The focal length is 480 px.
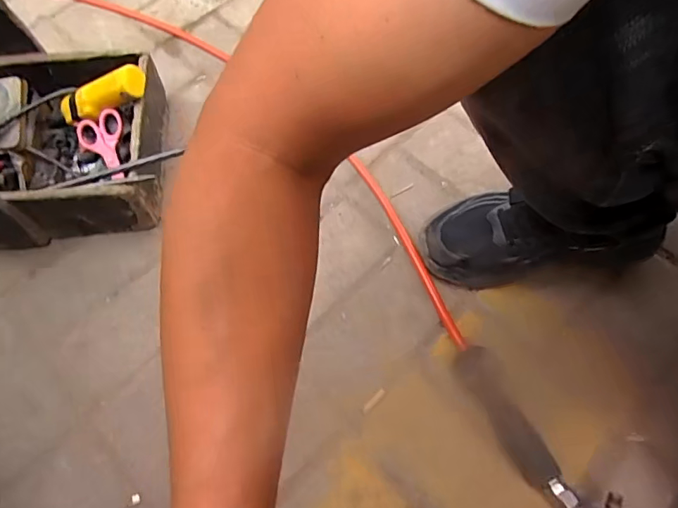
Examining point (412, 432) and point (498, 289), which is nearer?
point (412, 432)

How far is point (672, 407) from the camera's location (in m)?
0.533

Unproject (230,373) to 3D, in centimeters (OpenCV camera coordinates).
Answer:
(-4.9, 5.2, 21.4)

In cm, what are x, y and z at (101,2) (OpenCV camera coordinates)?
(-41.3, -43.8, 76.8)

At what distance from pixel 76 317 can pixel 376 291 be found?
0.362m

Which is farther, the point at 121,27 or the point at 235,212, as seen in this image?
the point at 121,27

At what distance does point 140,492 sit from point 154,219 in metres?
0.307

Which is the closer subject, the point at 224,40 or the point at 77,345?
the point at 77,345

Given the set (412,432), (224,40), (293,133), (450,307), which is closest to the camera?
(293,133)

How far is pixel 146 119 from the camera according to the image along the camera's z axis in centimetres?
57.5

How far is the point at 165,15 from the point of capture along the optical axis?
749mm

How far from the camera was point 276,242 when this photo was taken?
0.730 feet

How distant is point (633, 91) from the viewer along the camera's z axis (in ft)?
0.667

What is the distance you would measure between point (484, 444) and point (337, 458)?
15.2 cm

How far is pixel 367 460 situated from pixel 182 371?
0.348 m

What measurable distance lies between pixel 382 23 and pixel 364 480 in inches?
17.80

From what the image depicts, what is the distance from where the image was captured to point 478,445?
52.1 cm

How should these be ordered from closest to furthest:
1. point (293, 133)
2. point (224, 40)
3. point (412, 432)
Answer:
point (293, 133)
point (412, 432)
point (224, 40)

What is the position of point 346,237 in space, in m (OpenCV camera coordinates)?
(0.006, -0.023, 0.604)

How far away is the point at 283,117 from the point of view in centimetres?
20.5

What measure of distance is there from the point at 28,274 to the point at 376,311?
1.431ft

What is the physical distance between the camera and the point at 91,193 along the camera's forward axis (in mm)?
512

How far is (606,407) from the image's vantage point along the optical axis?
53.0 cm
